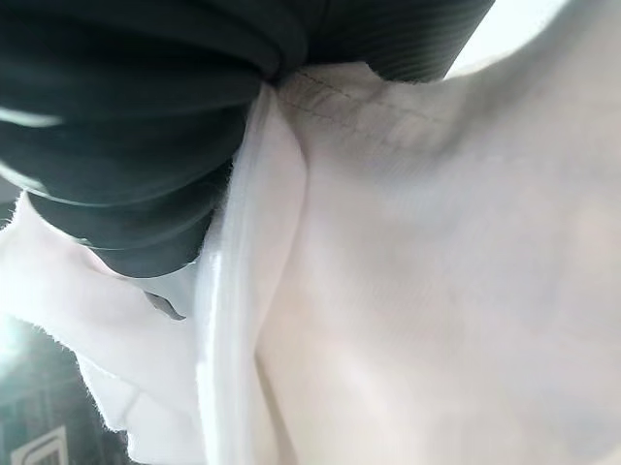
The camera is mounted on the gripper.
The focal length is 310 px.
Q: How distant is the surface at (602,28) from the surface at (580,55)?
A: 0.4 in
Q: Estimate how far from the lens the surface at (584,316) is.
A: 3.6 in
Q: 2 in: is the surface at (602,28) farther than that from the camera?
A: yes
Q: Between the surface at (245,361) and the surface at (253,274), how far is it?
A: 1.1 in
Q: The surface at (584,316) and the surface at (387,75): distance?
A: 3.6 in
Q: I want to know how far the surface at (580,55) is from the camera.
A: 3.1 in
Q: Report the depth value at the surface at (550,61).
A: 3.2 in
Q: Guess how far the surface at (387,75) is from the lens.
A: 3.1 in
